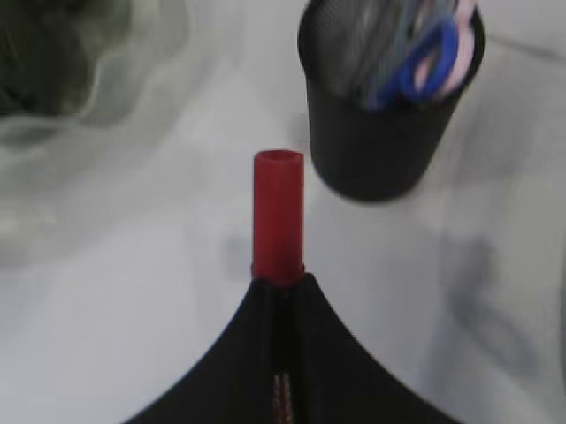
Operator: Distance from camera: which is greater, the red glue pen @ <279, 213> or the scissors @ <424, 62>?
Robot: The scissors.
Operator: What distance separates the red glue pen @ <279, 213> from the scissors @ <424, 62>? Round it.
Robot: 0.13 m.
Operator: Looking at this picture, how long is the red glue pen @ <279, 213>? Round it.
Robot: 0.03 m.
